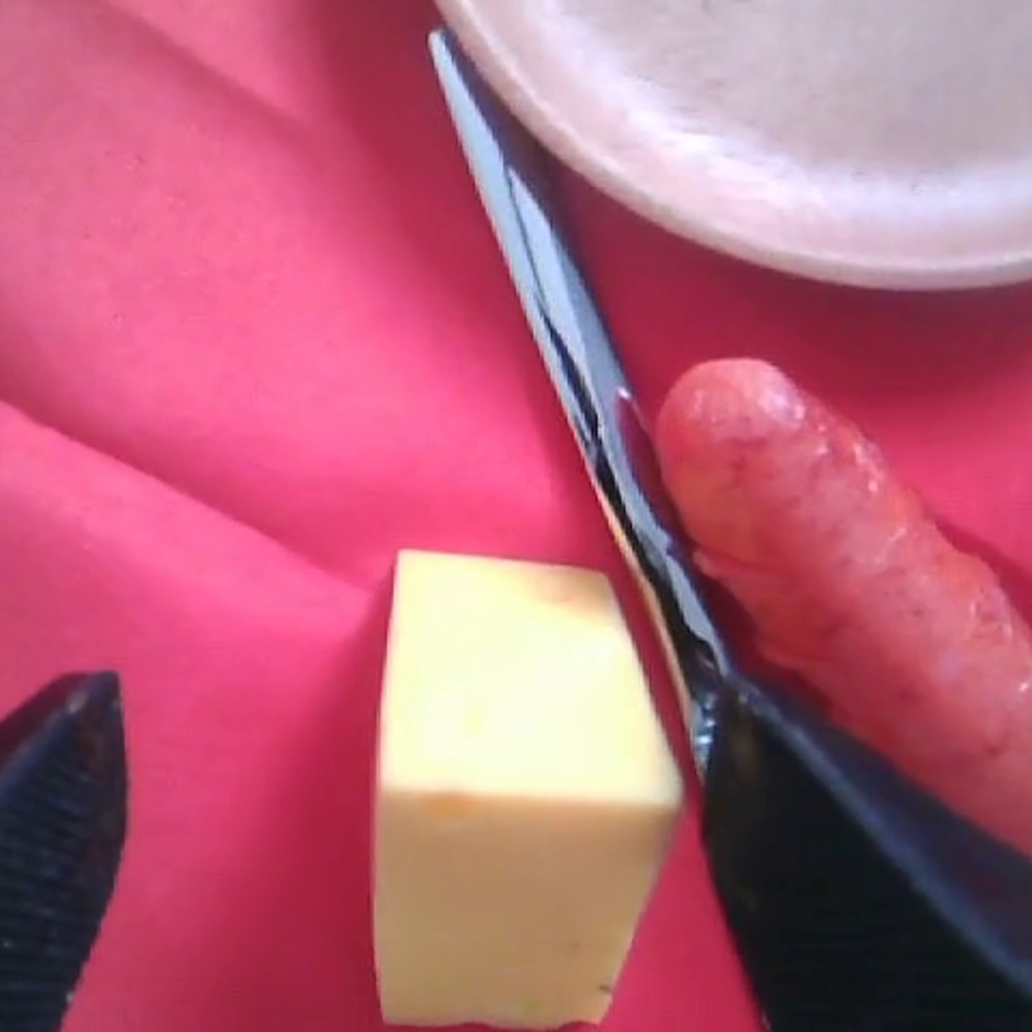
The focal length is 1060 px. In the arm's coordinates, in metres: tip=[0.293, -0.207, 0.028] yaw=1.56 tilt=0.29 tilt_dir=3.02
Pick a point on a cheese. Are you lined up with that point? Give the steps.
Cheese: pixel (529, 775)
Where the gripper would land: (428, 750)
Offset right in the image ≈ 0.012 m
Offset up in the image ≈ -0.002 m
Image right, in the arm's axes = (cos(yaw), sin(yaw)) = (cos(1.56), sin(1.56)) = (0.011, 1.000)
Image up, in the arm's axes = (-sin(yaw), cos(yaw)) = (-1.000, 0.011)
Move = offset right * image right + offset up * image up = 0.012 * (0.011, 1.000) + (-0.002) * (-1.000, 0.011) = (0.002, 0.012) m
Goal = tip + move = (0.293, -0.207) + (0.002, 0.012) = (0.295, -0.195) m
Length of the move = sqrt(0.002^2 + 0.012^2) = 0.012 m
Lined up (within 0.02 m)? 0.012 < 0.02, so yes
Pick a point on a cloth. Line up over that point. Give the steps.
Cloth: pixel (127, 334)
Where the gripper would land: (428, 750)
Offset right in the image ≈ -0.043 m
Offset up in the image ≈ 0.049 m
Image right, in the arm's axes = (cos(yaw), sin(yaw)) = (cos(1.56), sin(1.56)) = (0.011, 1.000)
Image up, in the arm's axes = (-sin(yaw), cos(yaw)) = (-1.000, 0.011)
Move = offset right * image right + offset up * image up = -0.043 * (0.011, 1.000) + 0.049 * (-1.000, 0.011) = (-0.049, -0.042) m
Goal = tip + move = (0.293, -0.207) + (-0.049, -0.042) = (0.244, -0.249) m
Length of the move = sqrt((-0.049)^2 + (-0.042)^2) = 0.065 m
Lined up before moving (within 0.02 m)? 0.065 >= 0.02, so no
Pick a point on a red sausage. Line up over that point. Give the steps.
Red sausage: pixel (901, 628)
Where the gripper would land: (428, 750)
Offset right in the image ≈ 0.062 m
Offset up in the image ≈ 0.011 m
Image right, in the arm's axes = (cos(yaw), sin(yaw)) = (cos(1.56), sin(1.56)) = (0.011, 1.000)
Image up, in the arm's axes = (-sin(yaw), cos(yaw)) = (-1.000, 0.011)
Move = offset right * image right + offset up * image up = 0.062 * (0.011, 1.000) + 0.011 * (-1.000, 0.011) = (-0.010, 0.062) m
Goal = tip + move = (0.293, -0.207) + (-0.010, 0.062) = (0.283, -0.145) m
Length of the move = sqrt((-0.010)^2 + 0.062^2) = 0.063 m
Lined up before moving (within 0.02 m)? 0.063 >= 0.02, so no
